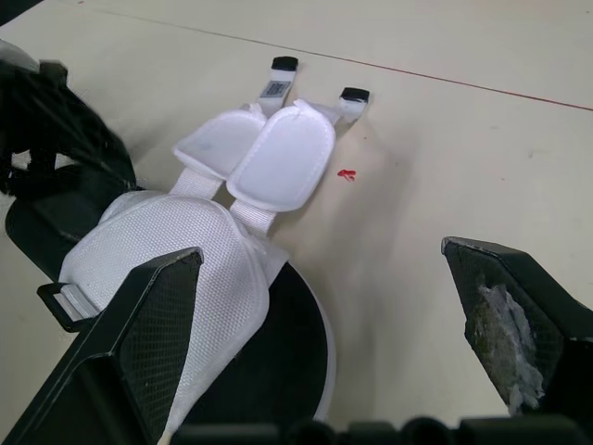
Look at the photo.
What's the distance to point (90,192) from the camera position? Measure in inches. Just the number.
8.2
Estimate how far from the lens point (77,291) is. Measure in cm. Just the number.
17.2
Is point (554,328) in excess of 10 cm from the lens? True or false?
false
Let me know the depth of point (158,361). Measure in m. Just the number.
0.073
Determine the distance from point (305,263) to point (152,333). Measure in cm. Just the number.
15.5
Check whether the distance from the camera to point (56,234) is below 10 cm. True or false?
false
